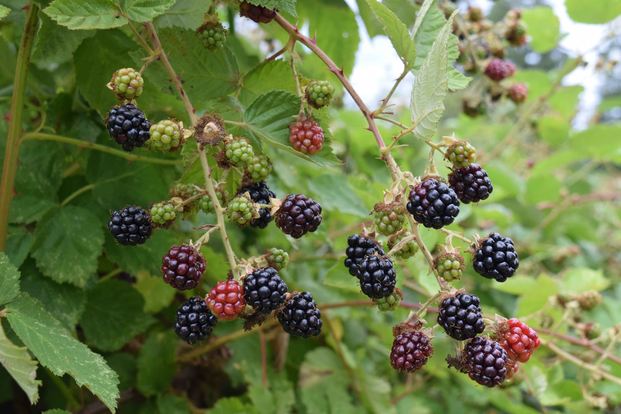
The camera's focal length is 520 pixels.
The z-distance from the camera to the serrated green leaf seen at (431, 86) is 21.0 centimetres.
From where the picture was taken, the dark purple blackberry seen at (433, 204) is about 19.9 centimetres away.
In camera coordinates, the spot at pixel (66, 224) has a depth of 26.1 centimetres.
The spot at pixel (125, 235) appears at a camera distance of 20.8 centimetres.
